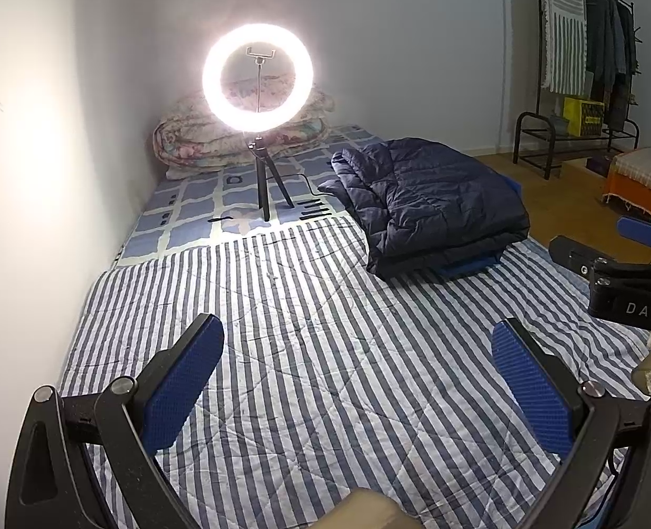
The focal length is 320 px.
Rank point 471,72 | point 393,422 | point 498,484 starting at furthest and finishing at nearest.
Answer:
point 471,72
point 393,422
point 498,484

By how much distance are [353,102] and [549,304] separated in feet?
4.96

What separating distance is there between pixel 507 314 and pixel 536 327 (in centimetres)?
5.2

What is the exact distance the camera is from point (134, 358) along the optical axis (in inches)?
17.16

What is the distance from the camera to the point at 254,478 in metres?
0.29

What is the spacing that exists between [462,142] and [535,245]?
1618 millimetres

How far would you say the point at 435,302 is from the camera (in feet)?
1.58

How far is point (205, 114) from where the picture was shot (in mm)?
1040

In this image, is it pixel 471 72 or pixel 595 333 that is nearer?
pixel 595 333

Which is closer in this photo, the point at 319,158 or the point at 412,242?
the point at 412,242

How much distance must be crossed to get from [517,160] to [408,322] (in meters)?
1.99

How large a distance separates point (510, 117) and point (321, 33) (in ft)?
4.86

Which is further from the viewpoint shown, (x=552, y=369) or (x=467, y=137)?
(x=467, y=137)

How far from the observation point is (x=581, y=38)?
121.3 cm

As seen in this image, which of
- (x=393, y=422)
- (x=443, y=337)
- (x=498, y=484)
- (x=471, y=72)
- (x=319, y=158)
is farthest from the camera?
(x=471, y=72)

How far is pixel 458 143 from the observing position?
188.6 centimetres

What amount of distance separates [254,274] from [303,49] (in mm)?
502

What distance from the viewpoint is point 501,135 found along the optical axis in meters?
1.94

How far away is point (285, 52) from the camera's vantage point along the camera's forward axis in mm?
597

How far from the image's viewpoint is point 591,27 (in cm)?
115.5

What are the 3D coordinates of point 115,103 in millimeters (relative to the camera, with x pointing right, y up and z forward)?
(-746, 524, 835)

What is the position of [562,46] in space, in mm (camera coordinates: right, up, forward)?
(1508, 1370, 1271)

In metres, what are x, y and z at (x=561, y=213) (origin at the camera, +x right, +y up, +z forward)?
(1.167, 0.223, 1.264)
